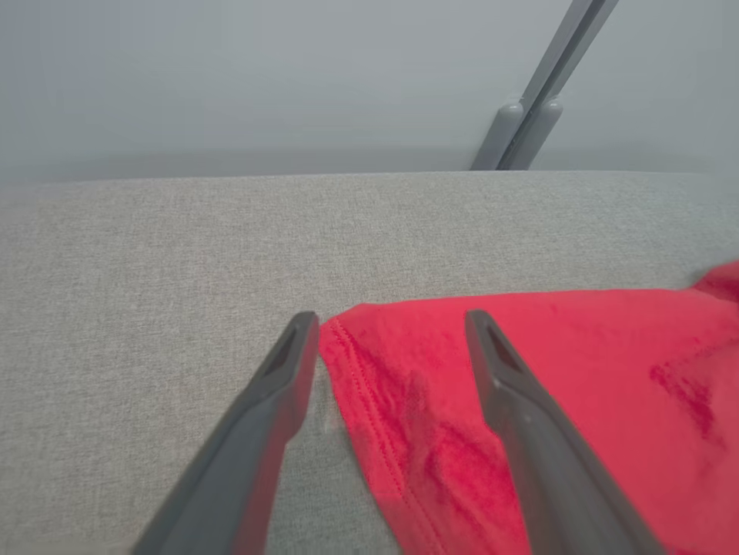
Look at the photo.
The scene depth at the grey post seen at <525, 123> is 0.57 m.
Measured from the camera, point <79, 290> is 0.22 m away.
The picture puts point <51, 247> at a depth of 0.23 m.
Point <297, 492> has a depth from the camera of 0.18 m.
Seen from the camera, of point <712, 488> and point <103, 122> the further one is point <103, 122>.
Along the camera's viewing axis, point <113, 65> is 0.40 m out.
